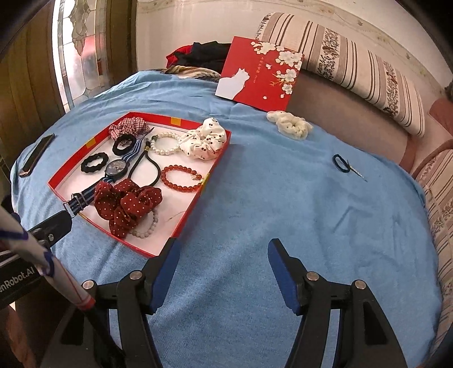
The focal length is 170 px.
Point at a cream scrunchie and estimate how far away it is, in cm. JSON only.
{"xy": [203, 142], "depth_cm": 28.1}
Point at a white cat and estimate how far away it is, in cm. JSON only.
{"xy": [228, 87], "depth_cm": 48.3}
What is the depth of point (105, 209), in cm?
17.0
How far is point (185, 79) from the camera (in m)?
0.553
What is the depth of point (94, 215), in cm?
19.9
